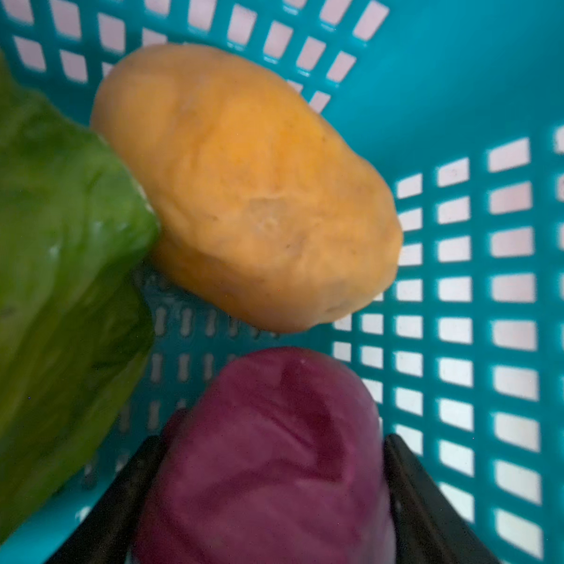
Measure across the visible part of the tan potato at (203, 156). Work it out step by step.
Actual size ≈ 8.0 cm
Edges: (113, 69), (359, 308)
Size in pixels = √((359 − 113)² + (308 − 69)²) = 343 px
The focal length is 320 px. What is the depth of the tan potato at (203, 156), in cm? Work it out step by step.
Distance = focal length × actual size / size in pixels = 320 × 8.0 / 343 = 7.5 cm
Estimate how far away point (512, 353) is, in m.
0.076
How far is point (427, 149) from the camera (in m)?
0.097
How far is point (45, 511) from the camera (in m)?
0.097
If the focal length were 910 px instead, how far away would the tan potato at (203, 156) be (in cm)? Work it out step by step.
Distance = focal length × actual size / size in pixels = 910 × 8.0 / 343 = 21.2 cm
